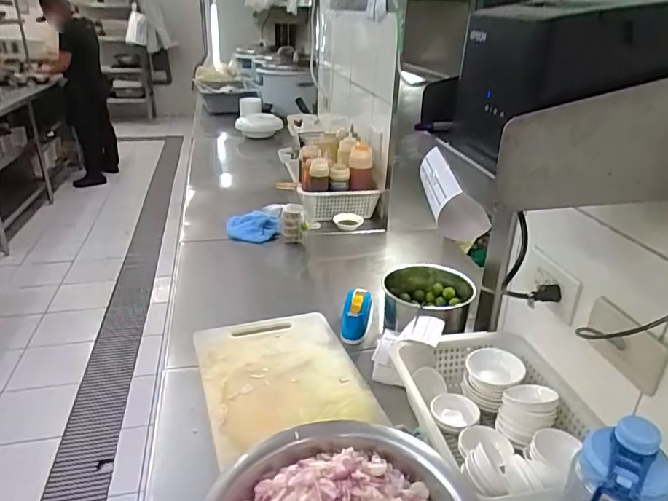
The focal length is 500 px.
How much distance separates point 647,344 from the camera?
0.588 meters

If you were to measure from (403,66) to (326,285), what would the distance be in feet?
2.237

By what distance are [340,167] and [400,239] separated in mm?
276

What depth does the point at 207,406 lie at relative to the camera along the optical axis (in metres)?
0.777

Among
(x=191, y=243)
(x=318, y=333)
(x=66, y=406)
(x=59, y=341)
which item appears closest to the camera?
(x=318, y=333)

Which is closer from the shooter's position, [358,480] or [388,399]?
[358,480]

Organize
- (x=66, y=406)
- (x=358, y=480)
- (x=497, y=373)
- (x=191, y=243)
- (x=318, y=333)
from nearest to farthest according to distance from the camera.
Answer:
(x=358, y=480)
(x=497, y=373)
(x=318, y=333)
(x=191, y=243)
(x=66, y=406)

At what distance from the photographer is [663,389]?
0.577 meters

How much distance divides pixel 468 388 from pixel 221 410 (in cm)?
38.7

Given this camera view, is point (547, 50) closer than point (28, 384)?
Yes

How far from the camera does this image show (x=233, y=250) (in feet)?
4.596

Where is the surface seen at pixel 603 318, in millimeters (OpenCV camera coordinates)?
(350, 89, 656)

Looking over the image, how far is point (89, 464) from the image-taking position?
1.765m

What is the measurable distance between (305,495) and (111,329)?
2.090 meters

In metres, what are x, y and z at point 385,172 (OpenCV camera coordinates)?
(0.161, -0.242, 1.570)

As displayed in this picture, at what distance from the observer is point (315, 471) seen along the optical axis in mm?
571

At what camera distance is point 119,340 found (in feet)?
7.651

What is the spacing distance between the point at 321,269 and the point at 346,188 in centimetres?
26.9

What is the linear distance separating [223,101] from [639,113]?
2.435 meters

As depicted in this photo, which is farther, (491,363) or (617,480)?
(491,363)

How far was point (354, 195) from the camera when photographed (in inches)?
58.47

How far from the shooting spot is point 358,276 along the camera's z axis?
154.2 centimetres

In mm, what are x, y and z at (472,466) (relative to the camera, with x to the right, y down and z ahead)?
(175, 273, 638)
